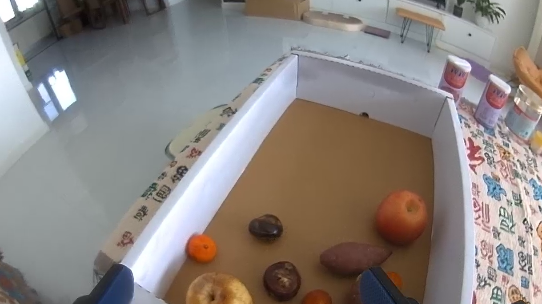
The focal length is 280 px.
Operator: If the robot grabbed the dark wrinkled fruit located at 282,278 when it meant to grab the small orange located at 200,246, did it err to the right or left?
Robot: right
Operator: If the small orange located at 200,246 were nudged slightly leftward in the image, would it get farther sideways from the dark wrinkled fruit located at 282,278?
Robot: yes
